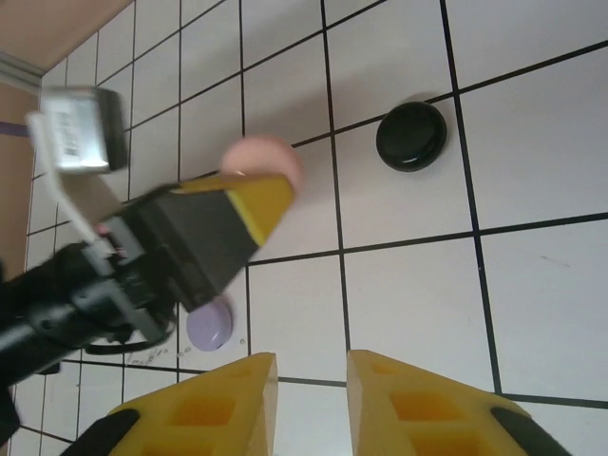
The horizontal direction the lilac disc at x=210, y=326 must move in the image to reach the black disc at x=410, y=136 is right.
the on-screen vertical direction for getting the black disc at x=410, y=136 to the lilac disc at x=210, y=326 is down
